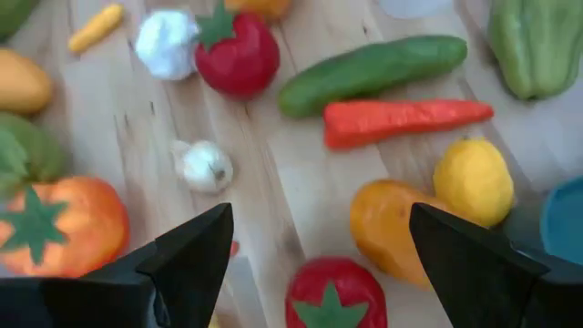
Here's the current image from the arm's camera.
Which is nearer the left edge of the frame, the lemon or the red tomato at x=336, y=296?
the red tomato
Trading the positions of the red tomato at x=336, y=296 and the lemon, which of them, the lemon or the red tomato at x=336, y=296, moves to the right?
the red tomato
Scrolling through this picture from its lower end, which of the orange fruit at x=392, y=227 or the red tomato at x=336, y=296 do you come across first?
the red tomato
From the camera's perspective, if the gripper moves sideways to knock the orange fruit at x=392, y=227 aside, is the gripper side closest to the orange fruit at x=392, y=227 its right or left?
right
